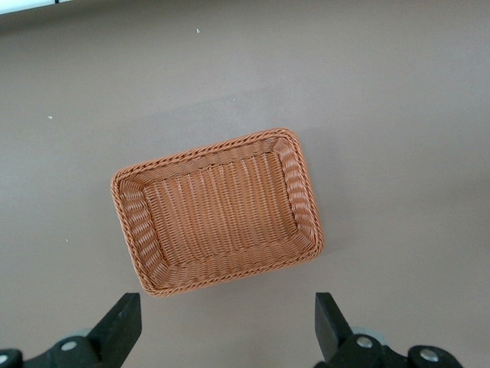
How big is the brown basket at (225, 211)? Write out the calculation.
True span ≈ 33.9 cm
Edges: (126, 237), (311, 189)
Span in the image = √((311 - 126)² + (237 - 189)²) = 191 px
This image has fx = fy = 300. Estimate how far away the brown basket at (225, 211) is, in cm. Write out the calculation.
Depth = focal length · true span / span in the image = 300 · 33.9 / 191 = 53.2 cm
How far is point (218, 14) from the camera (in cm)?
54.7
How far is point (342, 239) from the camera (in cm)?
59.0
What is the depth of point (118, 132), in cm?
56.9
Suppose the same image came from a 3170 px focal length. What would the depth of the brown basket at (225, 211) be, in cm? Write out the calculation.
Depth = focal length · true span / span in the image = 3170 · 33.9 / 191 = 562.6 cm
